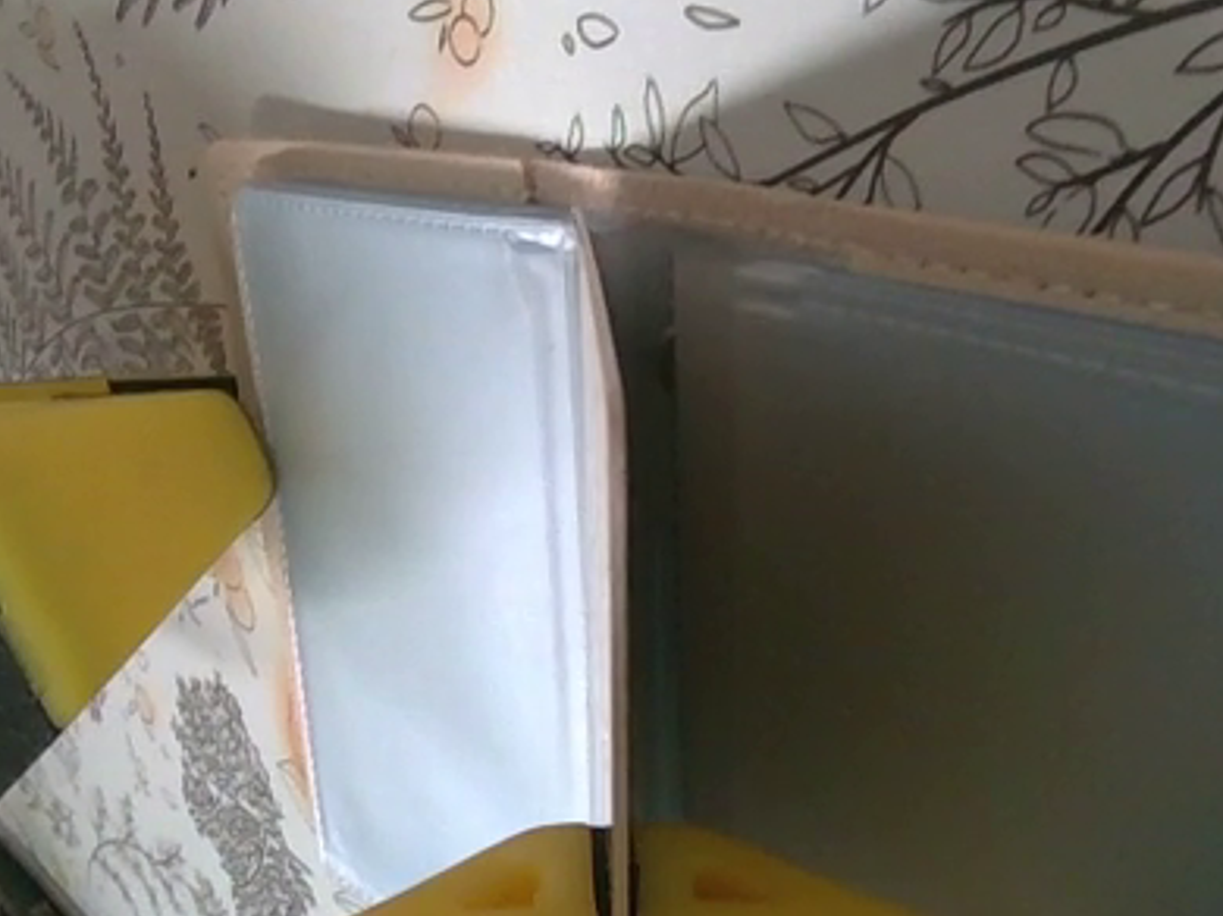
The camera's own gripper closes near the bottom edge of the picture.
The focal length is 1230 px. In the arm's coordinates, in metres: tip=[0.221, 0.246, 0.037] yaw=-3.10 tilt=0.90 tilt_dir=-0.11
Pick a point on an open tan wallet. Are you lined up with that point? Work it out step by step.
Open tan wallet: pixel (1155, 672)
Going straight down, the gripper lands at: (803, 778)
Offset right in the image: about 0.028 m
Offset up in the image: about 0.022 m
Image right, in the arm's axes = (cos(yaw), sin(yaw)) = (cos(-3.10), sin(-3.10)) = (-0.999, -0.042)
Image up, in the arm's axes = (-sin(yaw), cos(yaw)) = (0.042, -0.999)
Move = offset right * image right + offset up * image up = 0.028 * (-0.999, -0.042) + 0.022 * (0.042, -0.999) = (-0.027, -0.023) m
New position = tip + move = (0.221, 0.246) + (-0.027, -0.023) = (0.194, 0.223) m
Distance to move = sqrt((-0.027)^2 + (-0.023)^2) = 0.035 m
Lined up (within 0.02 m)? 0.035 >= 0.02, so no
